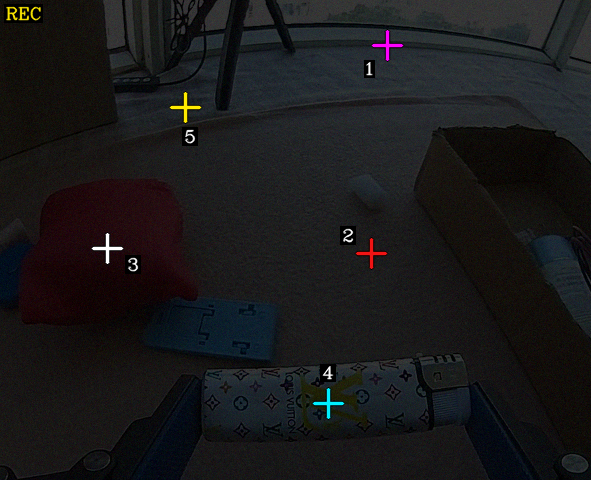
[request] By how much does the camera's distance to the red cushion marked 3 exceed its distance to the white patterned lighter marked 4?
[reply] About 94 mm
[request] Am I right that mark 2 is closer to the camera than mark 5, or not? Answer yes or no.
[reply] Yes
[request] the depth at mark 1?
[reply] About 573 mm
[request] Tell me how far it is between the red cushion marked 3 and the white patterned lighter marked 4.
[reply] About 149 mm
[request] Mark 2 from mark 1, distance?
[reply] About 461 mm
